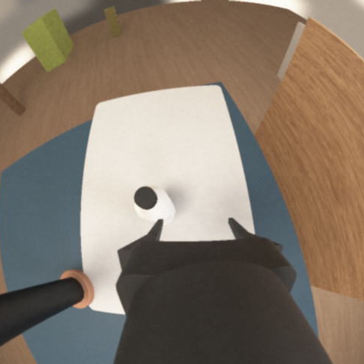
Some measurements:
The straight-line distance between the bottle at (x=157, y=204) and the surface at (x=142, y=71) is 178cm.
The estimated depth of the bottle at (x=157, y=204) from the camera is 24cm.
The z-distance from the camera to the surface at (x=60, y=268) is 31cm.
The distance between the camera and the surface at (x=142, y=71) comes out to 153cm.
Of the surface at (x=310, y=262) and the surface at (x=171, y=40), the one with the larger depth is the surface at (x=171, y=40).
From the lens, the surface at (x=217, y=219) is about 33cm away.
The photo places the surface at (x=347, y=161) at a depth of 33cm.
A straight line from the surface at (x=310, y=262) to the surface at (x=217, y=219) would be 65cm long.
